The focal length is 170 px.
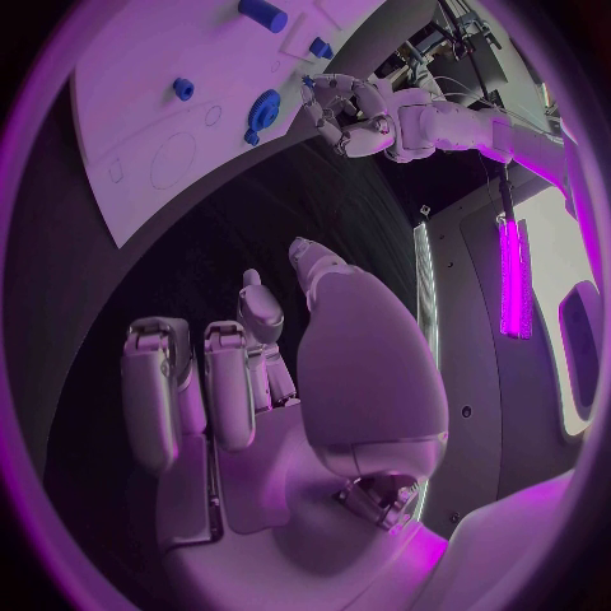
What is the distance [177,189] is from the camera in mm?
173

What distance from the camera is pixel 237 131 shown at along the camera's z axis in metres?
0.198

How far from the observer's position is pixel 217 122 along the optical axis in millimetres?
156

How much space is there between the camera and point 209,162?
19.6 cm

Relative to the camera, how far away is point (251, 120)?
19.3 cm

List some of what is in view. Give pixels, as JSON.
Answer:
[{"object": "knob", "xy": [264, 107]}]

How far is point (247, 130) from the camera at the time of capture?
0.213 metres

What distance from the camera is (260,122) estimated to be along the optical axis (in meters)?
0.207
